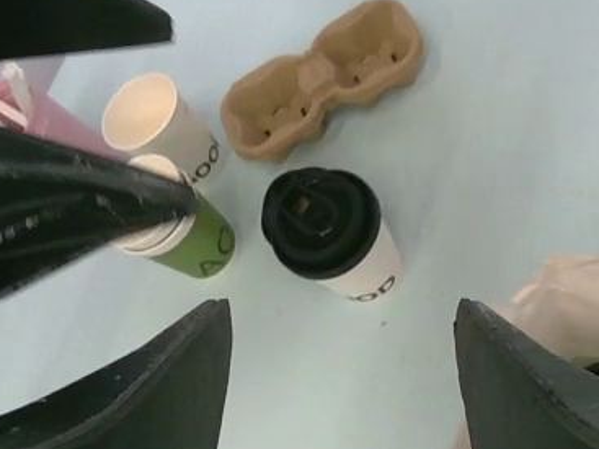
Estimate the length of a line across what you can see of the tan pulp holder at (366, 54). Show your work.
Physical span: about 21.1 cm
Opposite edges: (229, 138), (415, 25)
Apparent span = sqrt((415 - 229)^2 + (138 - 25)^2) = 218 px
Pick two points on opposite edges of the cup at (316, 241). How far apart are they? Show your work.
Physical span: about 8.3 cm
Opposite edges: (278, 257), (381, 216)
Apparent span = sqrt((381 - 278)^2 + (257 - 216)^2) = 111 px
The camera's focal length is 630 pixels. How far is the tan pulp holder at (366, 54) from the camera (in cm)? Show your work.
Distance = focal length * physical span / apparent span = 630 * 21.1 / 218 = 61.0 cm
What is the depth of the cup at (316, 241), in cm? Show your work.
Distance = focal length * physical span / apparent span = 630 * 8.3 / 111 = 47.1 cm
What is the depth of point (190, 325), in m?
0.123
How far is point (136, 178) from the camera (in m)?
0.184
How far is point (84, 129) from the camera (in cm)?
68.2
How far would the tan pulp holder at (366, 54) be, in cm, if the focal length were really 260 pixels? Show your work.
Distance = focal length * physical span / apparent span = 260 * 21.1 / 218 = 25.2 cm
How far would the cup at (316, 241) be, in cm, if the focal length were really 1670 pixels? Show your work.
Distance = focal length * physical span / apparent span = 1670 * 8.3 / 111 = 124.9 cm
